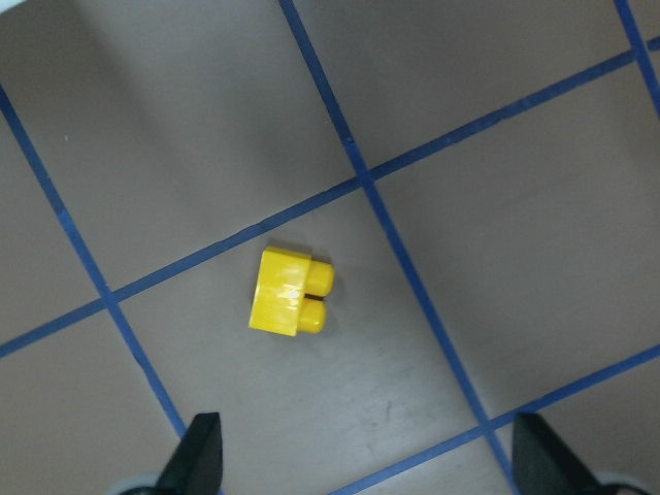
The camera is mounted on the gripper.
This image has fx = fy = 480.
Question: the depth at the yellow brick at pixel column 292, row 293?
Answer: 39.7 centimeters.

Question: Less than 80 centimeters between the lens and pixel column 514, row 327? Write 1 for yes and 0 for no.
Answer: 1

Question: how far is the yellow brick at pixel column 292, row 293 from pixel column 265, row 168 in real life
Answer: 10.7 centimeters.

Question: Guess how far pixel column 265, row 168 is from the lens.
Answer: 40.5 centimeters.

Question: Give me the depth of pixel column 261, row 323.
Answer: 40.6 centimeters.

Question: What depth would a depth sensor at the camera report for pixel column 259, row 366?
Answer: 43.6 centimeters.

Question: camera to pixel column 500, row 255 distance pls
Answer: 41.6 centimeters.

